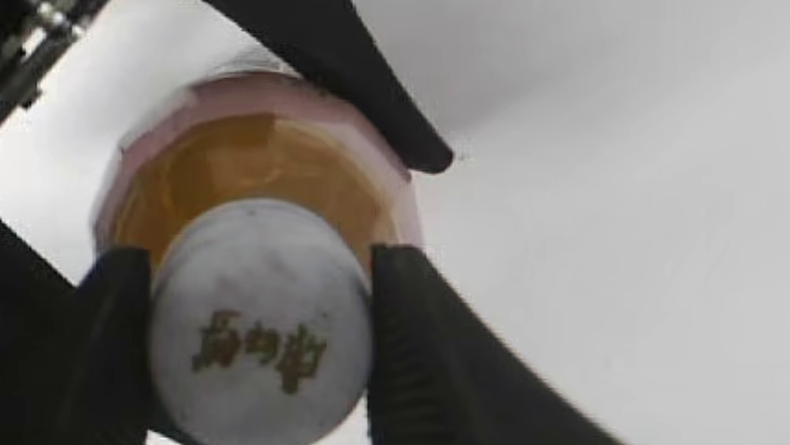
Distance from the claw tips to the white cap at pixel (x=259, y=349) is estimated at 1.5 centimetres.
